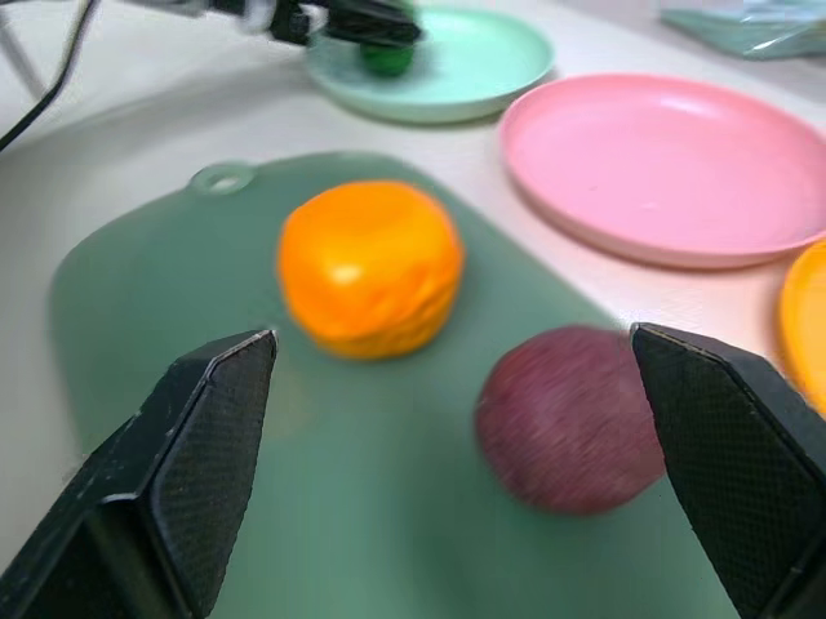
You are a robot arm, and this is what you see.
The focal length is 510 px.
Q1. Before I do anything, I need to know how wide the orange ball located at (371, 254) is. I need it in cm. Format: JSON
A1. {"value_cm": 7.1}

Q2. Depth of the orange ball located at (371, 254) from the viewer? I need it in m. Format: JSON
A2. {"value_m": 0.179}

